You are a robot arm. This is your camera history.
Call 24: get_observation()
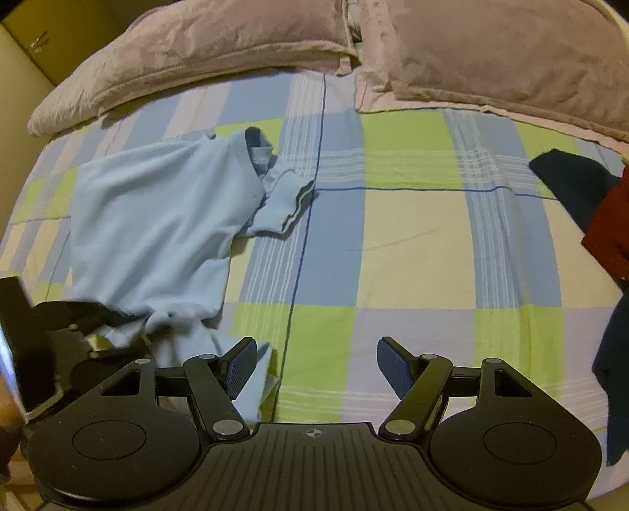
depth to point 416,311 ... 31.7 cm
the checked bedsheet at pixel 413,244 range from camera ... 34.8 cm
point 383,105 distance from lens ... 44.3 cm
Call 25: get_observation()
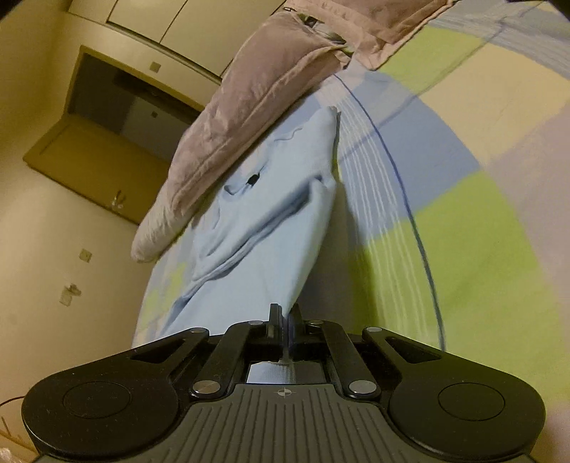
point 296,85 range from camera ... 54.9 cm
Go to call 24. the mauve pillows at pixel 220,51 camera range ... 50.4 cm
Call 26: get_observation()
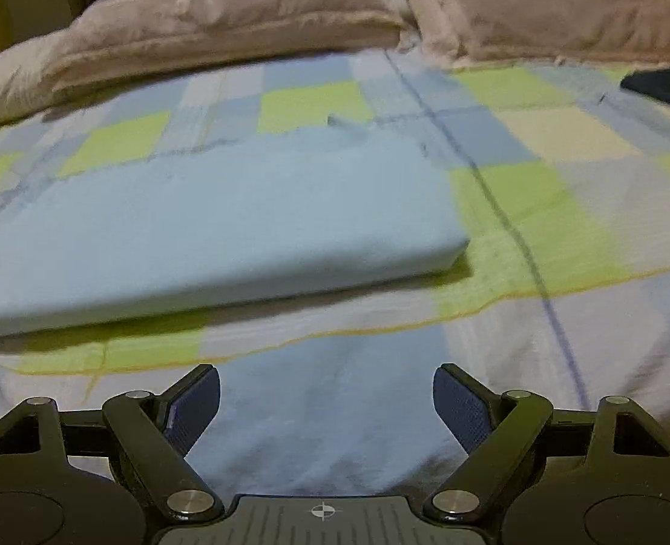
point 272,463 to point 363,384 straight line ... 6.4 cm
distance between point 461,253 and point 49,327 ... 31.2 cm
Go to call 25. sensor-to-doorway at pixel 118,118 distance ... 244.4 cm
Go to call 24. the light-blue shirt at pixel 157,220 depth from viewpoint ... 40.8 cm
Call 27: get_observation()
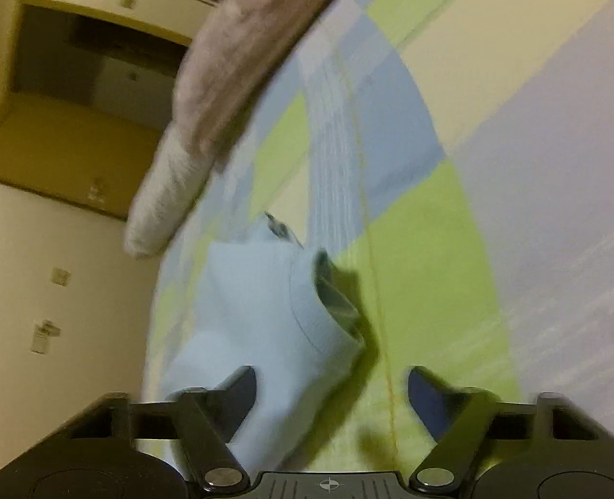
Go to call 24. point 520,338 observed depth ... 26.8 cm
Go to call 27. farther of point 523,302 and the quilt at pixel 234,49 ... the quilt at pixel 234,49
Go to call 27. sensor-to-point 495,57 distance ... 17.4 cm
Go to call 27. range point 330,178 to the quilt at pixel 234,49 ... 47.3 cm
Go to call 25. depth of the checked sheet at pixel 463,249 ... 16.6 cm
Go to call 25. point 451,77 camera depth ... 22.5 cm
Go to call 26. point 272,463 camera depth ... 21.1 cm
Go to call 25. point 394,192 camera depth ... 25.4 cm
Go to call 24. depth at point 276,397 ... 31.2 cm
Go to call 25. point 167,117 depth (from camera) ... 269.7 cm
